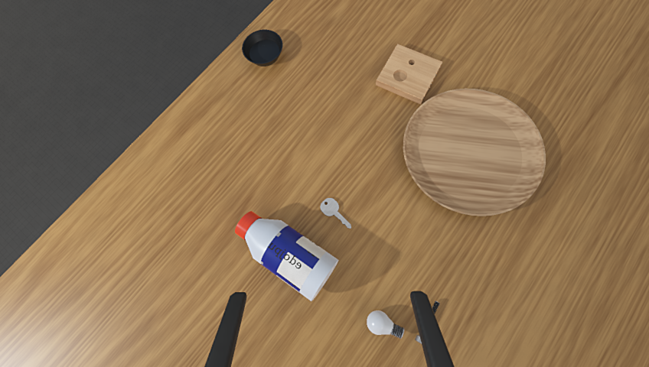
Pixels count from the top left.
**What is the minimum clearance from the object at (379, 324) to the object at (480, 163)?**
13.2 cm

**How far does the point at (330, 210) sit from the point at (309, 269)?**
8.5 cm

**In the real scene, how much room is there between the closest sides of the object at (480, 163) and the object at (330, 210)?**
8.8 cm

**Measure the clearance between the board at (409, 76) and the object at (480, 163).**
0.6 cm

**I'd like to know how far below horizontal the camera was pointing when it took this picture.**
73 degrees

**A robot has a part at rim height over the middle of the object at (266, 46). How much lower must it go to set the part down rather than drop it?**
1.2 cm

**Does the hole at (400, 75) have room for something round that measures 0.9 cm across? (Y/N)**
Y

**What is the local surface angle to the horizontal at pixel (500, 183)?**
0 degrees

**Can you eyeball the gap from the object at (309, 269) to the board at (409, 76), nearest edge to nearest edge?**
21.8 cm

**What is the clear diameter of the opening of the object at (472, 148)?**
15.7 cm

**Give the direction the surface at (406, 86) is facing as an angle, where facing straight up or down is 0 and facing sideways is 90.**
0 degrees

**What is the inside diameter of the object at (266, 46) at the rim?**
5.3 cm

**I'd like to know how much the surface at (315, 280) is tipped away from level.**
10 degrees

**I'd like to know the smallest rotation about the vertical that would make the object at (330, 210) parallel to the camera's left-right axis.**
46 degrees

